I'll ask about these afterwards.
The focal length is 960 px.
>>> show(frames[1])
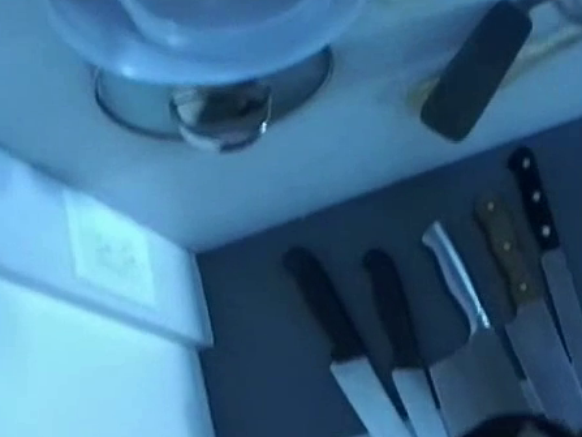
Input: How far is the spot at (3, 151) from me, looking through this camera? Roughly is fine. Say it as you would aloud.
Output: Thirty-two inches.
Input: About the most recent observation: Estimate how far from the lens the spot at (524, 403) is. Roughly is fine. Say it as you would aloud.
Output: Thirty-five inches.
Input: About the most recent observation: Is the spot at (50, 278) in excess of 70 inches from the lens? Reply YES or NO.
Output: NO.
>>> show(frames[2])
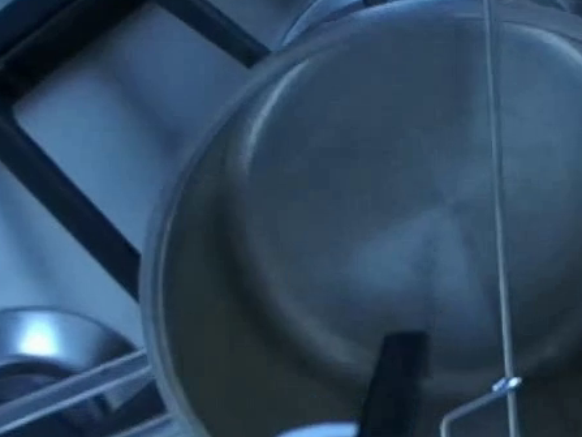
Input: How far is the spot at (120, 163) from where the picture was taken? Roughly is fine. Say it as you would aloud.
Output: Eighteen inches.
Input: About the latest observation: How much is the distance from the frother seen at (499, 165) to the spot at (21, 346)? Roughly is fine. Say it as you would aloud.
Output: Nine inches.
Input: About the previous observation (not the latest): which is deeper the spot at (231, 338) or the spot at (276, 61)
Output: The spot at (231, 338).
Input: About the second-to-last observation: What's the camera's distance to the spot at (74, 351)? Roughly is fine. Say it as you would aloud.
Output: Thirty-two inches.
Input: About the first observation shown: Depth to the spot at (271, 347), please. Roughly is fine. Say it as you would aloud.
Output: Thirty-nine inches.
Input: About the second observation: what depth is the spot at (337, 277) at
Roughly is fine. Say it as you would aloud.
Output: Fifteen inches.
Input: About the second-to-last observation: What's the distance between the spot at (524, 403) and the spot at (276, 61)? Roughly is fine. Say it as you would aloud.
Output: Seventeen inches.
